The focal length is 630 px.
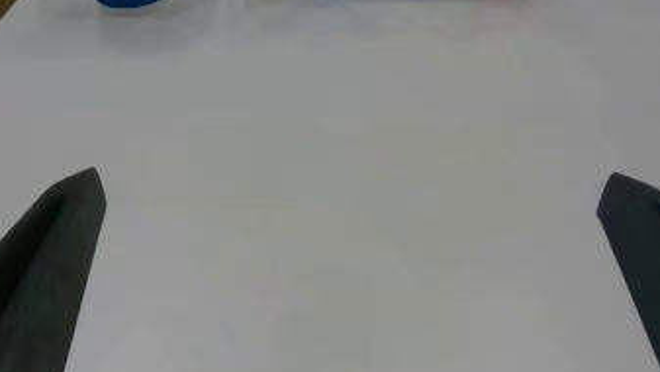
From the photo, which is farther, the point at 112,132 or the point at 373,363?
the point at 112,132

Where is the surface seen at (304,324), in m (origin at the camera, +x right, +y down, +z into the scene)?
(-0.011, 0.061, 0.276)

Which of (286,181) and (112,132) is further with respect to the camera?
(112,132)

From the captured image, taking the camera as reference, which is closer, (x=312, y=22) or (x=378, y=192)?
(x=378, y=192)

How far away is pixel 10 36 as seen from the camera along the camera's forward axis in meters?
0.474

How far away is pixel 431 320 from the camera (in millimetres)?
279

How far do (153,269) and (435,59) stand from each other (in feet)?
0.849

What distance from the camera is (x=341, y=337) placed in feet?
0.887

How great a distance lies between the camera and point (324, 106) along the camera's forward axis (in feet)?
1.334

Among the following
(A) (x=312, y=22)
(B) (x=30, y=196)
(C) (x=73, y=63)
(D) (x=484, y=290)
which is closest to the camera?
(D) (x=484, y=290)

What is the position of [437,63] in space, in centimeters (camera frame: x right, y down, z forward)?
(7.5, -8.5, 45.2)

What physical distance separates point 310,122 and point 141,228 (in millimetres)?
128

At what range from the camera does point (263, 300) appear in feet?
0.934

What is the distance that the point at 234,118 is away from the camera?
395 millimetres

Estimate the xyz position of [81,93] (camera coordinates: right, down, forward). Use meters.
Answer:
(-0.165, -0.062, 0.415)

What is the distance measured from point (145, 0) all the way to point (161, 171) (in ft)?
0.698

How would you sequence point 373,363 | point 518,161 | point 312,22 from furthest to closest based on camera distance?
1. point 312,22
2. point 518,161
3. point 373,363

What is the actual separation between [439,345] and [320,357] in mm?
51

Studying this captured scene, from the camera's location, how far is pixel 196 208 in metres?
0.331

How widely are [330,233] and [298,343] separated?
0.223 feet

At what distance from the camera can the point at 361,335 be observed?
272mm

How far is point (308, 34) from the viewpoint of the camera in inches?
18.99

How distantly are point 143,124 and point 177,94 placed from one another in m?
0.037
